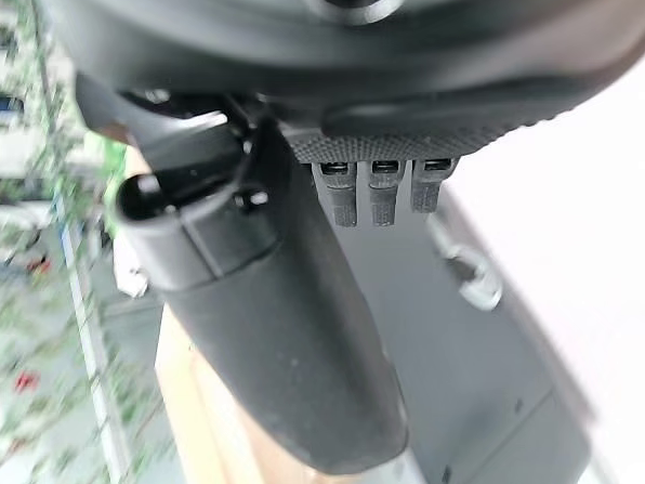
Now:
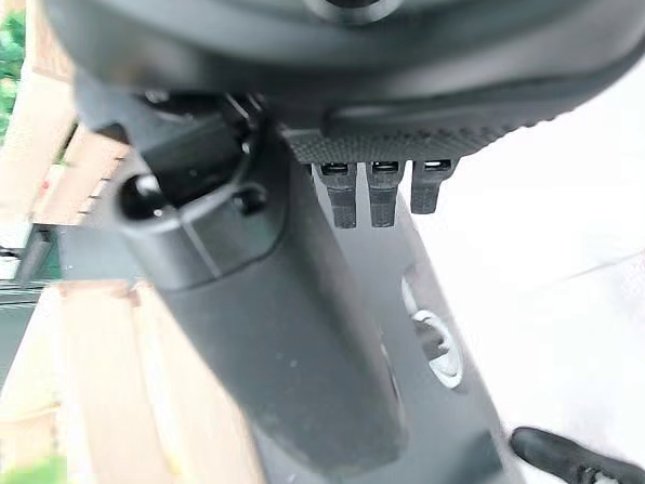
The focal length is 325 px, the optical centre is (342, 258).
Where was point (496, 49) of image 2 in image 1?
on the gripper
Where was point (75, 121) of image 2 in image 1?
hidden
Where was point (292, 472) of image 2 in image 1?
hidden
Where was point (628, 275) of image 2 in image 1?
out of view
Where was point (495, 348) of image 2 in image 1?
[531, 269]
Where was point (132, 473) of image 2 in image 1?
hidden
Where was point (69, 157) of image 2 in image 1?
hidden
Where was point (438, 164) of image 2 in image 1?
on the gripper
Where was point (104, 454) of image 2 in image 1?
hidden
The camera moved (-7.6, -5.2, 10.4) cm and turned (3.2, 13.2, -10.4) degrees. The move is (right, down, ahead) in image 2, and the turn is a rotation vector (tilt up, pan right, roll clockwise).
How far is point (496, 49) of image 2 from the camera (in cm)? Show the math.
Match in image 1: it moves with the camera, so can't triangulate
Depth ≈ 4.6 cm
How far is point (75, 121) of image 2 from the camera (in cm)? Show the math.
Match in image 1: hidden, so can't triangulate
Depth ≈ 45.8 cm
